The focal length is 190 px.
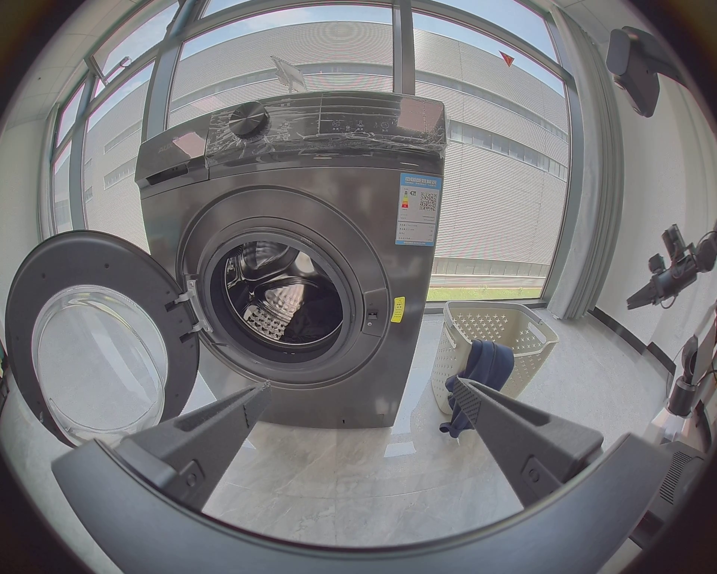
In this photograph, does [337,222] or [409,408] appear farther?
[409,408]

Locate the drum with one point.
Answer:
(280, 304)

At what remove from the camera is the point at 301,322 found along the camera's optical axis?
527mm

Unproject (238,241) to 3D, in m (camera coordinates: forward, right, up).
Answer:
(0.294, -0.203, 0.076)

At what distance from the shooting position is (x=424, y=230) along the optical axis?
291mm

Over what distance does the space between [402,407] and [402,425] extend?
0.076 meters

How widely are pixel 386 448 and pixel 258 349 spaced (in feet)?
1.593

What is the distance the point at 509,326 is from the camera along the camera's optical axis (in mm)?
661

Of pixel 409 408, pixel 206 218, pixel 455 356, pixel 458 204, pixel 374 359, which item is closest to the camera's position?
pixel 206 218

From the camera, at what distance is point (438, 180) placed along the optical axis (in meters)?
0.258

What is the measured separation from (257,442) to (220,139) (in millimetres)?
780

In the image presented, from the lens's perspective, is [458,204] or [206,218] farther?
[458,204]

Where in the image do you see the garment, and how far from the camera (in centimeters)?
(478, 374), 41.3 centimeters

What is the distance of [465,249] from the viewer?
3.711 feet

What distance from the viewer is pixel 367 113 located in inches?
8.45

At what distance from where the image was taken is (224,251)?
0.984 ft

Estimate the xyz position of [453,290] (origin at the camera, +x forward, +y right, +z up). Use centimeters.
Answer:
(125.6, 65.1, -3.0)

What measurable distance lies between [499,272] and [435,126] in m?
1.372

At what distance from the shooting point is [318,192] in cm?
26.4
